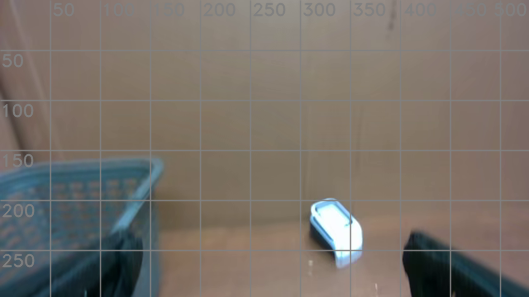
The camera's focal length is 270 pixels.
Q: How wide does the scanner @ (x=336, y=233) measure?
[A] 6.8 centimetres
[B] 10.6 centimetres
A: B
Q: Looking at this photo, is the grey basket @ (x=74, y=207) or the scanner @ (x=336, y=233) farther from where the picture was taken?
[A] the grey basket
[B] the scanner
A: B
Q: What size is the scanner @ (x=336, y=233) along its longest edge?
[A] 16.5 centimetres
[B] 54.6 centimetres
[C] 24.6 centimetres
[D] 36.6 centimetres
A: A
